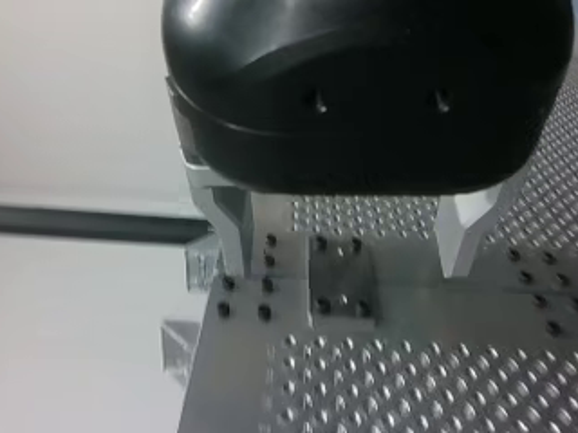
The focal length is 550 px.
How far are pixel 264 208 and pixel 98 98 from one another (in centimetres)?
125.3

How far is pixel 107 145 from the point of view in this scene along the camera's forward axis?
5.532 feet

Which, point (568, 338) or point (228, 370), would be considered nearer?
point (228, 370)

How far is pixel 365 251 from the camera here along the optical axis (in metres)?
0.46

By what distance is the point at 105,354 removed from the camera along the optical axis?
1.16 meters

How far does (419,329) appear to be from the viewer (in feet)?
1.28

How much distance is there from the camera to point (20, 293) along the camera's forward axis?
132.9 centimetres

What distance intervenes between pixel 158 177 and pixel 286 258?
1.35m

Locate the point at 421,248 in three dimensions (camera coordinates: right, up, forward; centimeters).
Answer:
(11.7, -2.8, 47.7)

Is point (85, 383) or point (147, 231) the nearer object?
point (147, 231)

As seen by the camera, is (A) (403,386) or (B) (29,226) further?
(B) (29,226)

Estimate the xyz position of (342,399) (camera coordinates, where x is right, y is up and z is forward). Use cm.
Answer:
(3.3, -11.3, 33.5)

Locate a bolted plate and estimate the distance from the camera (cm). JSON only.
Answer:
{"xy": [344, 282], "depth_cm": 42.3}

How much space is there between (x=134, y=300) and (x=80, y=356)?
0.19 meters

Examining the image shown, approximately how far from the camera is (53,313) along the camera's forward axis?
1267mm

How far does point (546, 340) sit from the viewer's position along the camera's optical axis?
388 mm

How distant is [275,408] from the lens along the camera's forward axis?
1.070 feet

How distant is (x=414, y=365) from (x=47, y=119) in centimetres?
156.3
